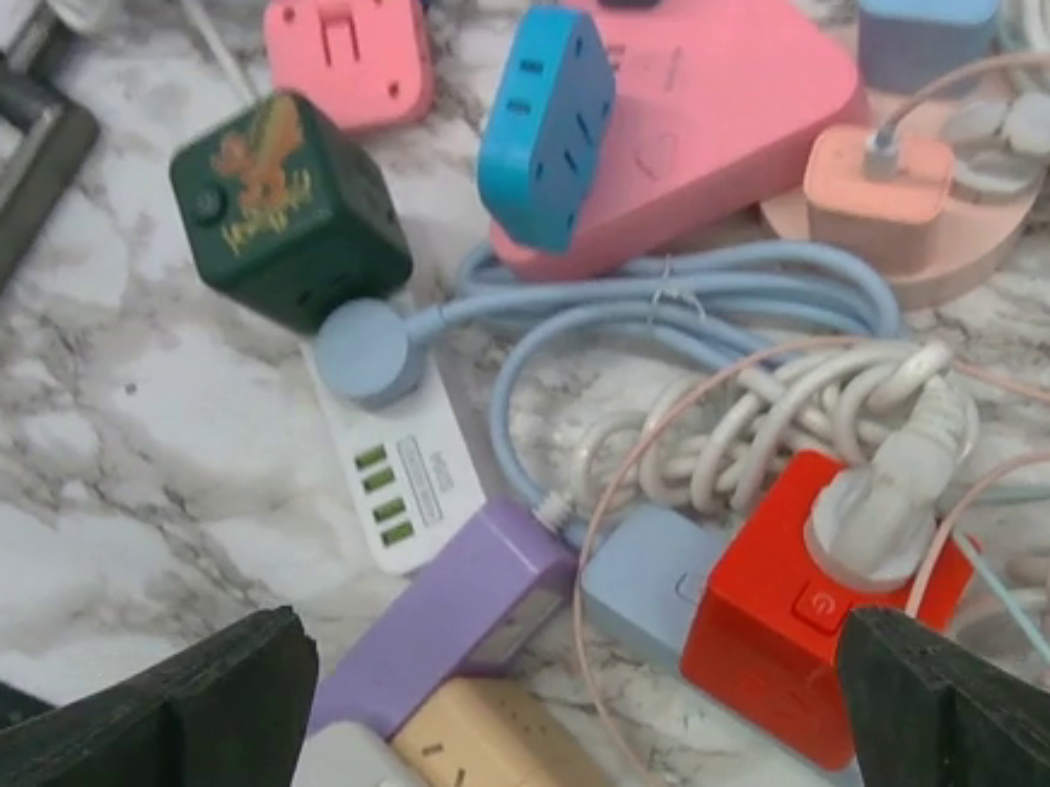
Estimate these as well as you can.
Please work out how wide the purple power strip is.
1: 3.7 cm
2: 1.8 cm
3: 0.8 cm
1
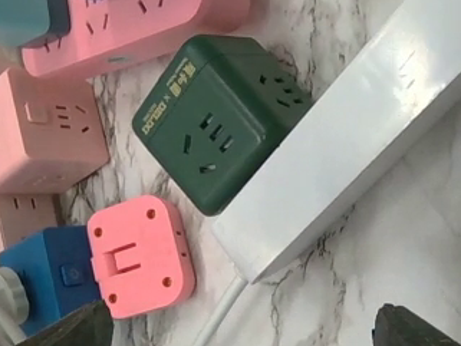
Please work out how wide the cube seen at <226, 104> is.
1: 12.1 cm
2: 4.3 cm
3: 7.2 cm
3
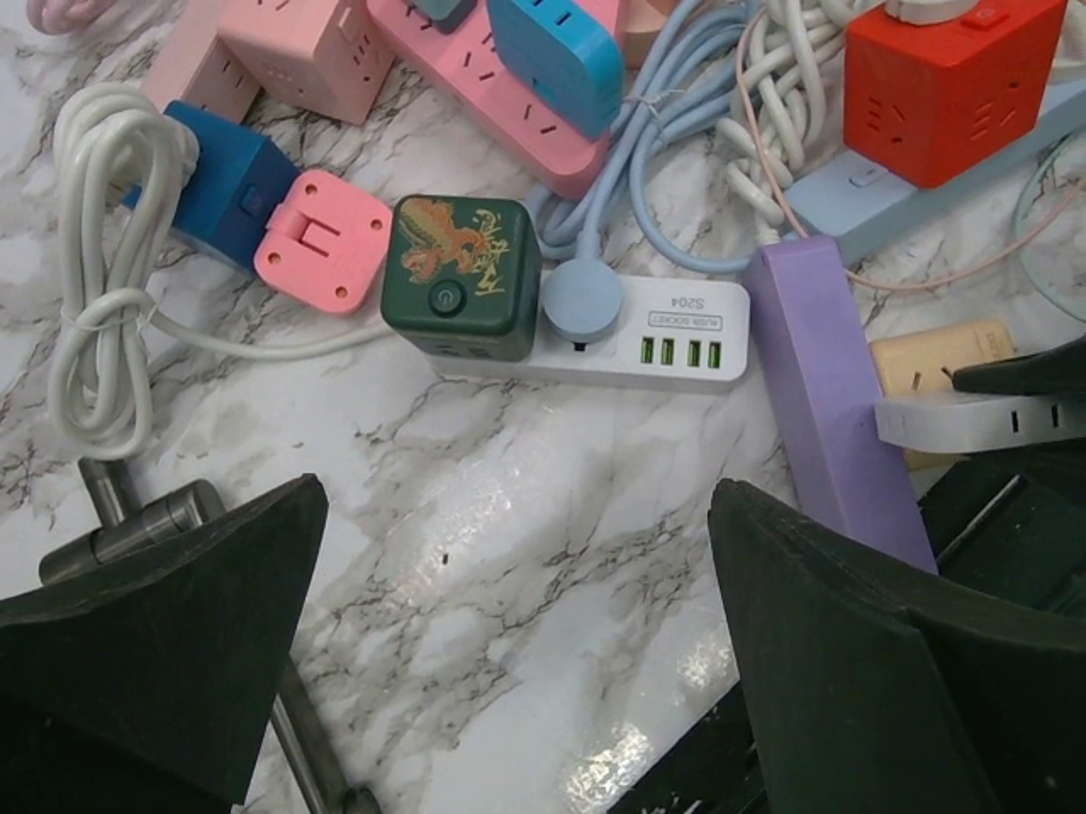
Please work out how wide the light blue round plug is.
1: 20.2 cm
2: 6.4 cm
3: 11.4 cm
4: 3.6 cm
4
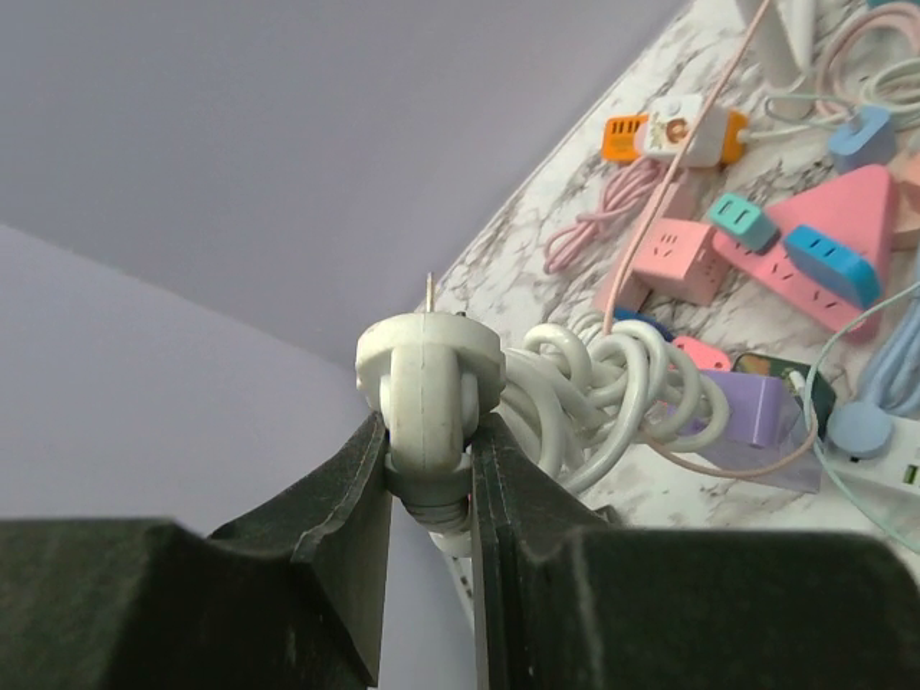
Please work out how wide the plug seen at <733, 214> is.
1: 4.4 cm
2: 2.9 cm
2
